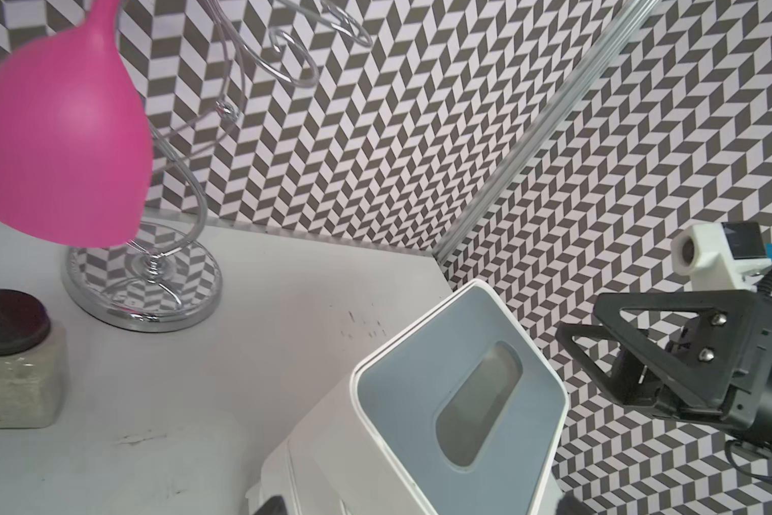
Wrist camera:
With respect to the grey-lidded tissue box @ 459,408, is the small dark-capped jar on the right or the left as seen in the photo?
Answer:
Left
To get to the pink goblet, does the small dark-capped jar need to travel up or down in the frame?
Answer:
Up
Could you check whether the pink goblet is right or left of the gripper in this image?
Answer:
Left
